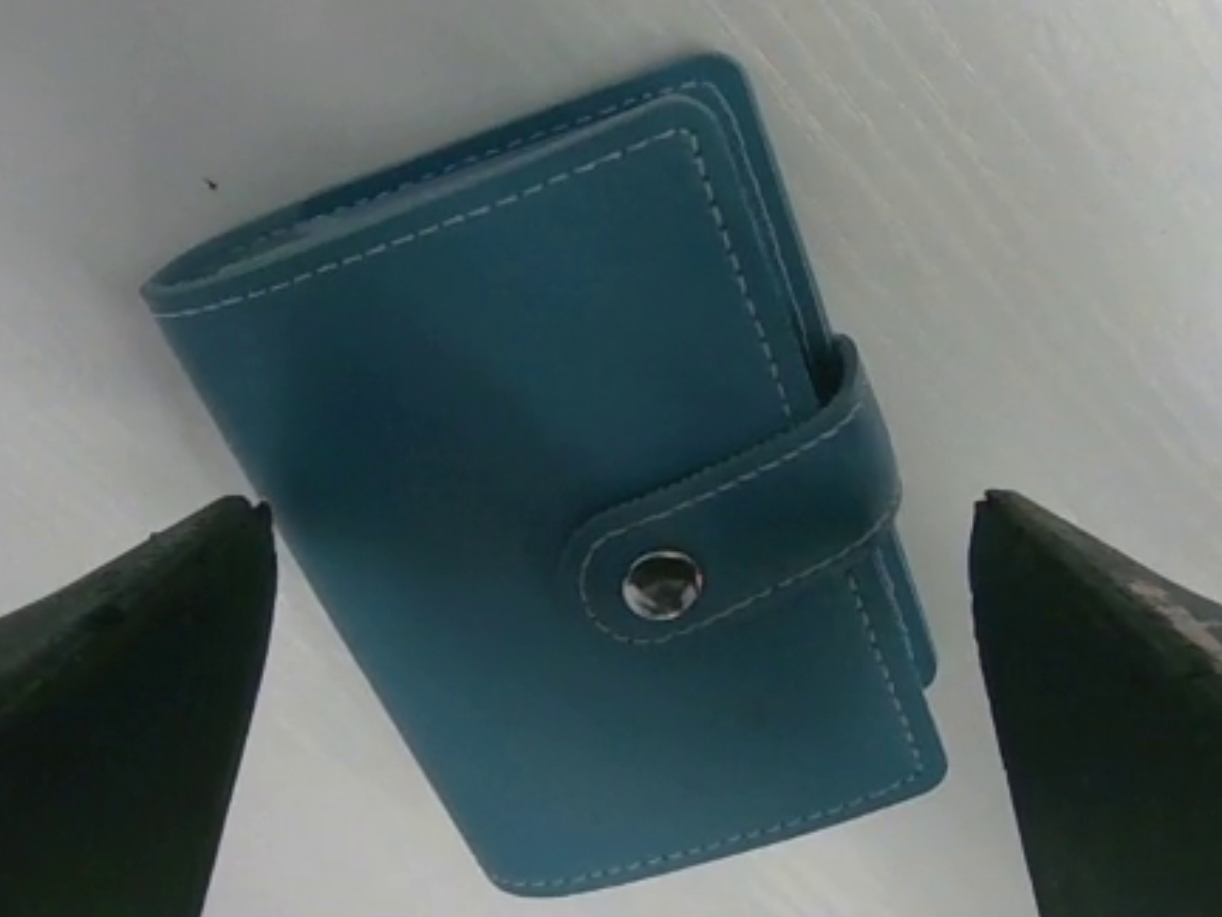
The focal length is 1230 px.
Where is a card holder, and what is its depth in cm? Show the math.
Location: (527, 372)
Opposite edges: (327, 614), (869, 391)
Size in the image = sqrt((869 - 327)^2 + (614 - 391)^2) = 586 px
Actual size ≈ 7.5 cm
Distance = focal length * actual size / size in the image = 1230 * 7.5 / 586 = 15.7 cm
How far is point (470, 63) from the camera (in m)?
0.150
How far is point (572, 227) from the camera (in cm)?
13.6
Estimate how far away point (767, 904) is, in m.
0.214
